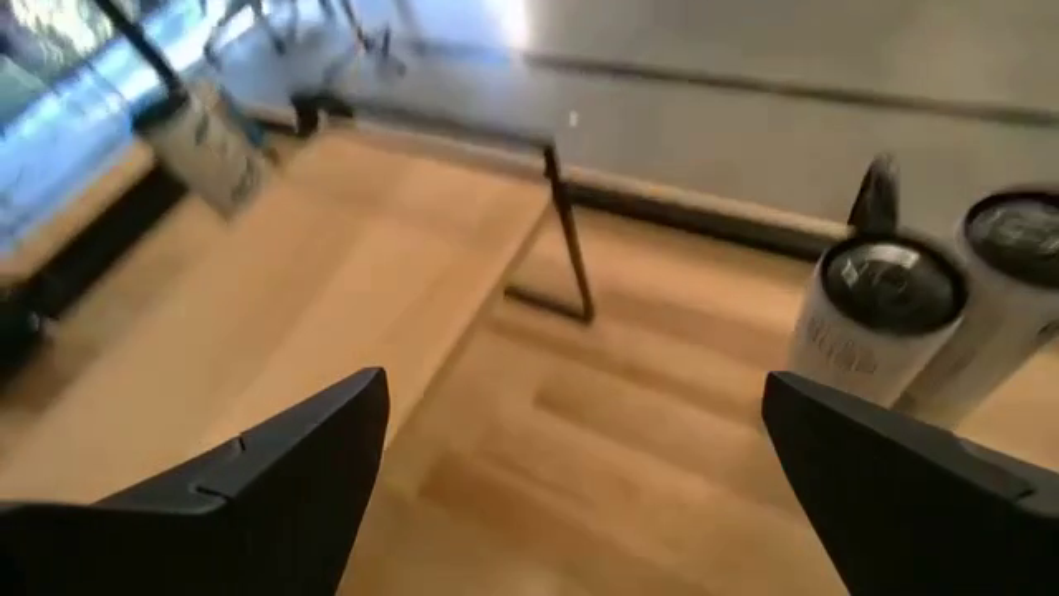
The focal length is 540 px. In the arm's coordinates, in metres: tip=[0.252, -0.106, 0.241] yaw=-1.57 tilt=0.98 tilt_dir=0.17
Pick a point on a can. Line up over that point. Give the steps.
Can: pixel (887, 287)
Spot straight below the gripper: (666, 570)
Offset right in the image ≈ 0.109 m
Offset up in the image ≈ 0.081 m
Image right, in the arm's axes = (cos(yaw), sin(yaw)) = (cos(-1.57), sin(-1.57)) = (0.001, -1.000)
Image up, in the arm's axes = (-sin(yaw), cos(yaw)) = (1.000, 0.001)
Move = offset right · image right + offset up · image up = 0.109 · (0.001, -1.000) + 0.081 · (1.000, 0.001) = (0.081, -0.109) m
Target = tip + move = (0.252, -0.106) + (0.081, -0.109) = (0.333, -0.215) m
Distance to move = √(0.081² + (-0.109)²) = 0.136 m
Lined up to begin with (within 0.02 m)? 0.136 ≥ 0.02, so no
